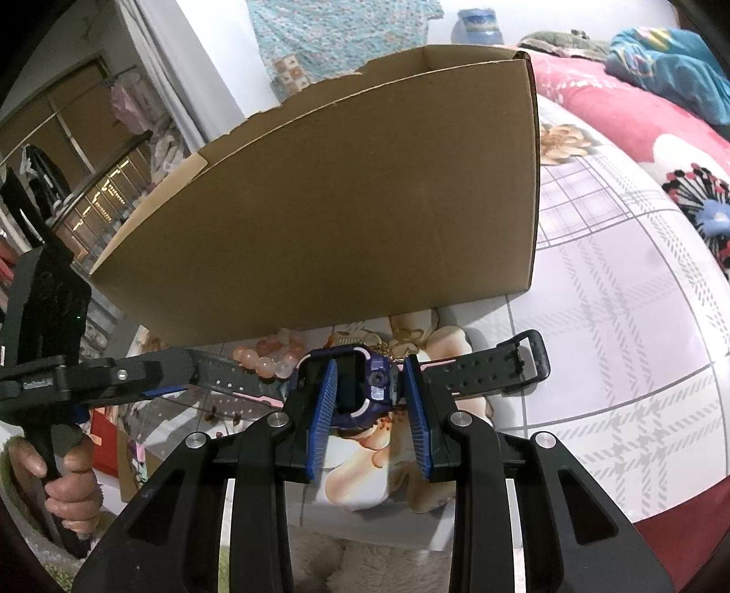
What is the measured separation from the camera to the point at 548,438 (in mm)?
63

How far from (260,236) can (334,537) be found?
13.8 centimetres

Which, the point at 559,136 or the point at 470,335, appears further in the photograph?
the point at 559,136

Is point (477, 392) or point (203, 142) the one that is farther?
point (203, 142)

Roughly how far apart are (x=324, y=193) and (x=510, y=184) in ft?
0.215

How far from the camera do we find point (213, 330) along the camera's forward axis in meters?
0.182

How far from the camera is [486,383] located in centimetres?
11.0

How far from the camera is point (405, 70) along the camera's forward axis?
203 millimetres

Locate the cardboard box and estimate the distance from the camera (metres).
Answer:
(342,219), 0.101 metres

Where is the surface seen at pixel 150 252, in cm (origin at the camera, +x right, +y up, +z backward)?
(-11.9, 2.5, -11.2)

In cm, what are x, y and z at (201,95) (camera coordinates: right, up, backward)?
(-109.8, 130.8, -116.7)

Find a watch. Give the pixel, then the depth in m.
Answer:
(361, 388), 0.121 m

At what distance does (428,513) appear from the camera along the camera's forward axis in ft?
0.290

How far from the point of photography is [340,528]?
3.71 inches

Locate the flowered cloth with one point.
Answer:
(616, 365)

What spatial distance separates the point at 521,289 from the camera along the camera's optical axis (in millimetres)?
132

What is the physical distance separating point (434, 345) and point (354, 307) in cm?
4.7

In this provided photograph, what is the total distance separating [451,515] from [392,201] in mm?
123

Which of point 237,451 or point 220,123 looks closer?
point 237,451

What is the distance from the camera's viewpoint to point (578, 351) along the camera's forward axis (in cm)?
10.2
